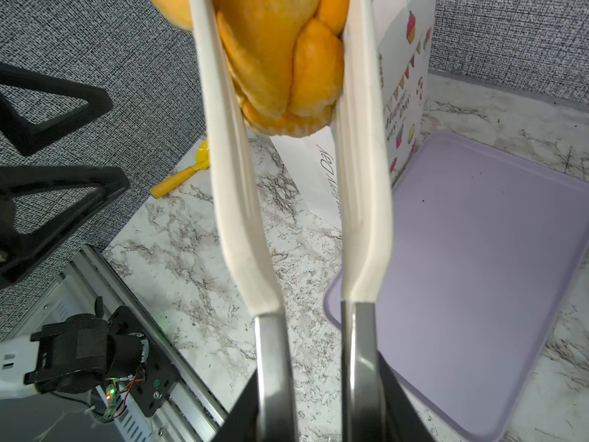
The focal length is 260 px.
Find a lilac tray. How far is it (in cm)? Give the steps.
Pixel: (494, 219)
Opposite edges: (414, 394), (517, 157)
Span in pixels = sqrt((517 - 414)**2 + (394 - 157)**2) = 258 px
Real span ~ 38.0 cm
Depth = focal length * real span / span in pixels = 260 * 38.0 / 258 = 38.3 cm
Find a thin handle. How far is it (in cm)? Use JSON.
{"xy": [172, 181], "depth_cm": 58.6}
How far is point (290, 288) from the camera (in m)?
0.440
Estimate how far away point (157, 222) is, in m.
0.574
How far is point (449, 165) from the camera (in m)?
0.448
